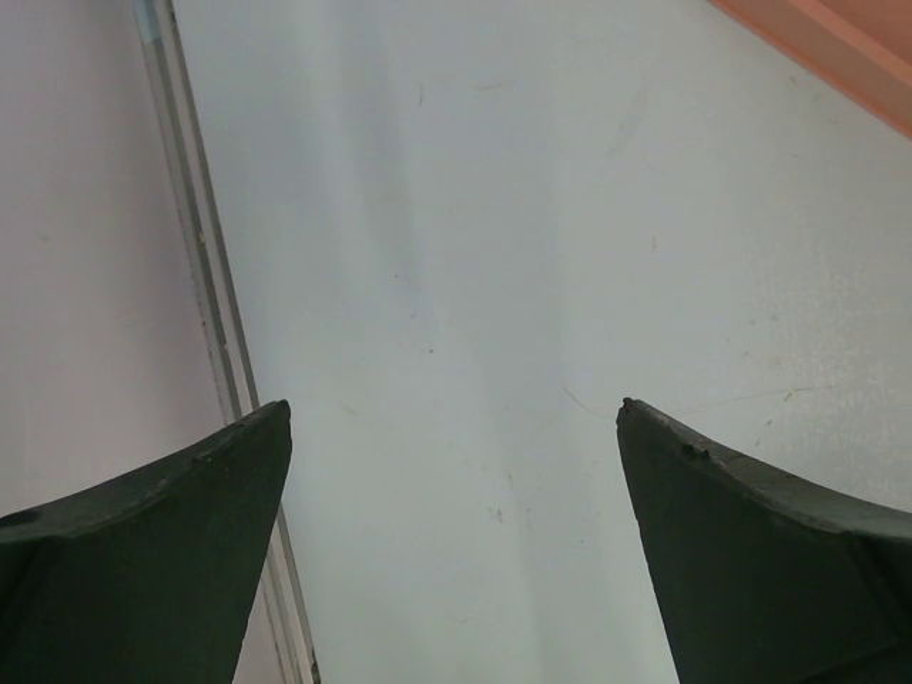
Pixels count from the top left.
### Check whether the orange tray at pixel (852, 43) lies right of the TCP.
yes

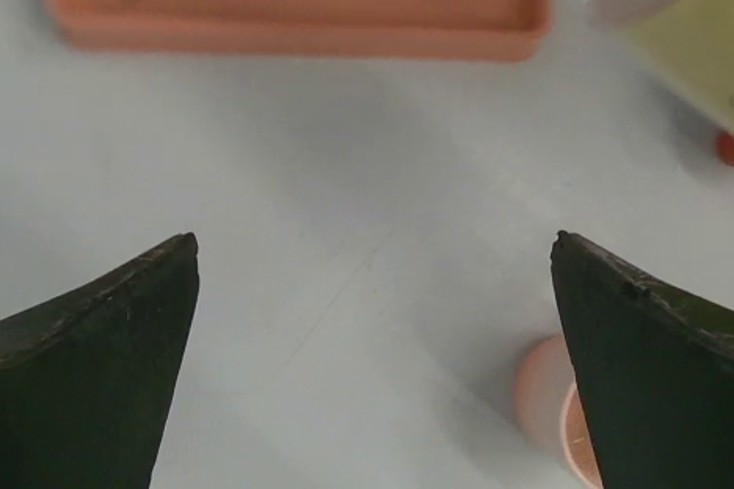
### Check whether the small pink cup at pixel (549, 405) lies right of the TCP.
yes

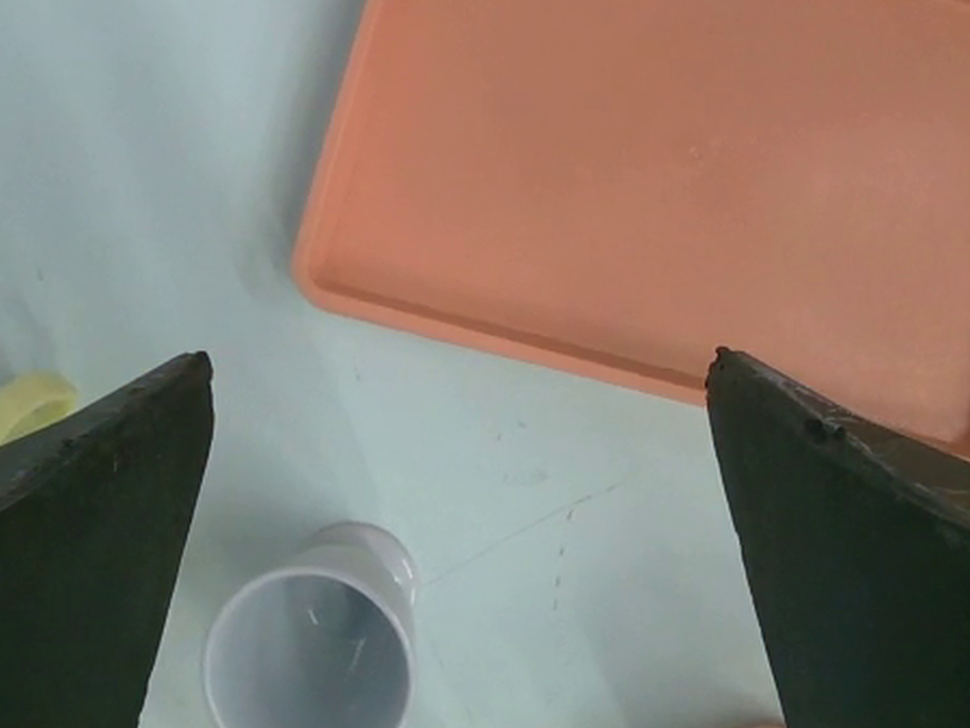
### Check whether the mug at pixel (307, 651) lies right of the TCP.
no

